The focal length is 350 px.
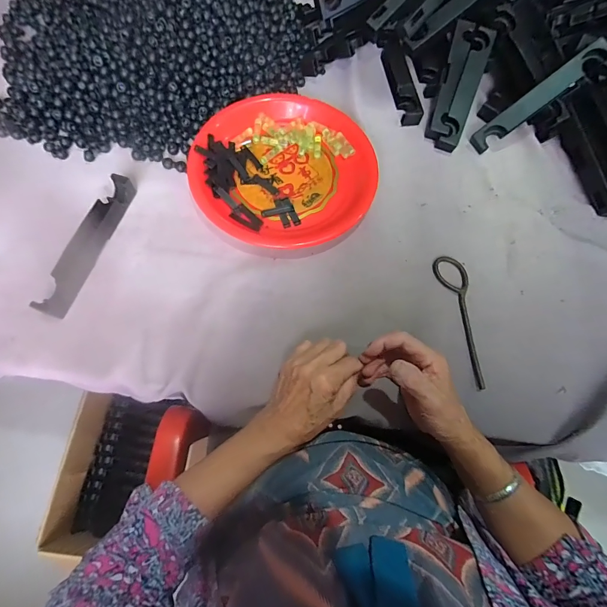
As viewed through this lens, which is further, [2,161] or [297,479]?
[2,161]

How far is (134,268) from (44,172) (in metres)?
0.208

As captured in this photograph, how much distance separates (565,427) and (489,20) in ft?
1.975

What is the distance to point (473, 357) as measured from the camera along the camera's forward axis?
1.420 feet

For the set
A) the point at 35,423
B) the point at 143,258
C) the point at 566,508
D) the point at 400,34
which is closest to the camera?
the point at 143,258

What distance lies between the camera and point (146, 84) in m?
0.501

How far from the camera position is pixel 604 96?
517 mm

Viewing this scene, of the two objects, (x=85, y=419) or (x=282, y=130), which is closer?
(x=282, y=130)

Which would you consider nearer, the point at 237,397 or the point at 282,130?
the point at 237,397

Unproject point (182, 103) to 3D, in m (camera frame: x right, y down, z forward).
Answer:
(-0.178, -0.294, 0.512)

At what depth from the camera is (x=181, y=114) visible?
515mm

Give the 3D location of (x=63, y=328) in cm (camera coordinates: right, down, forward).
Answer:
(-28.9, 3.1, 41.9)

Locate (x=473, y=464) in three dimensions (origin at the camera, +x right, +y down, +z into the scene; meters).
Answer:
(0.174, 0.165, 0.358)

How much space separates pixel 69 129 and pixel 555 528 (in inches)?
30.27

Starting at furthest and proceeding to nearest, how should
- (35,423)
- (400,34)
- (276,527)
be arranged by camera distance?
(35,423), (400,34), (276,527)

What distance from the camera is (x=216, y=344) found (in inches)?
16.51

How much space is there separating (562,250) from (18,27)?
36.33 inches

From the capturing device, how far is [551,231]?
1.653ft

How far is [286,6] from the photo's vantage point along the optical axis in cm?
60.8

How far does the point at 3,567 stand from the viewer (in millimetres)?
954

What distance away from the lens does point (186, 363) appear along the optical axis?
0.409 meters

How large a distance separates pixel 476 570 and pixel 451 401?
0.133 metres

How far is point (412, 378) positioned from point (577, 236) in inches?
15.02
